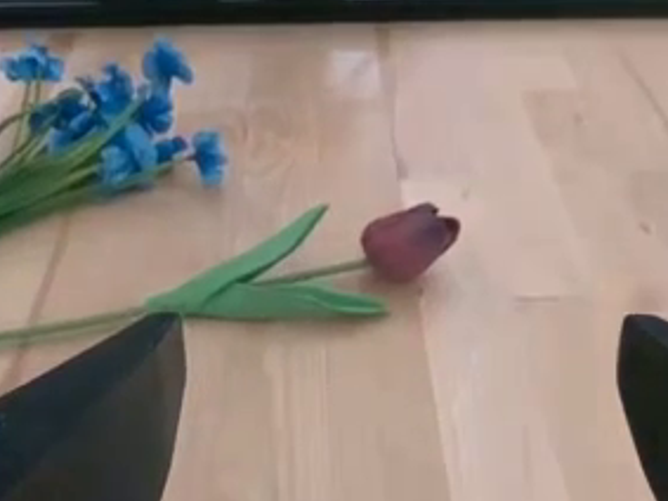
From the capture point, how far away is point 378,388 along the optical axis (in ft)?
1.125

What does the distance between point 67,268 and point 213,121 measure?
15.1 centimetres

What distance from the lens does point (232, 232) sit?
0.421m

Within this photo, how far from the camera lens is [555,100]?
0.520m

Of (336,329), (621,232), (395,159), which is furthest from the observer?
(395,159)

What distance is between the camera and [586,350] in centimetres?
35.8

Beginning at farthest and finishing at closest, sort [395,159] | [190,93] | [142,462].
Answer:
1. [190,93]
2. [395,159]
3. [142,462]

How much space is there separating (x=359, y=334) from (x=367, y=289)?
29 millimetres

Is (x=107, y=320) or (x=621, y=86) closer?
(x=107, y=320)

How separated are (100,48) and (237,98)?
13.6cm

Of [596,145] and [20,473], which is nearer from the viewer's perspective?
[20,473]

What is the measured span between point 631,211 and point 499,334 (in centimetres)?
12.9

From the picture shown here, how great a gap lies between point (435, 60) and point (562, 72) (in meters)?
0.093

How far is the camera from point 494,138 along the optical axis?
1.598 feet

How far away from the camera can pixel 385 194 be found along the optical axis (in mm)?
445

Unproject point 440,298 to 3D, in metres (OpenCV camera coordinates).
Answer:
(0.053, 0.024, 0.384)

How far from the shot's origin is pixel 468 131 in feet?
1.613

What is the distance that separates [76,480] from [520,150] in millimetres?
436

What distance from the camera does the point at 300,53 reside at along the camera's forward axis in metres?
0.570

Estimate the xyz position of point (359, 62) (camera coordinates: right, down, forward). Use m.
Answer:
(0.019, -0.139, 0.557)

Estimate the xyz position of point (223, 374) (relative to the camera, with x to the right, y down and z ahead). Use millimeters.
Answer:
(-50, 56, 350)

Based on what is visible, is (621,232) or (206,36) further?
(206,36)

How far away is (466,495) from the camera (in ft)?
1.003
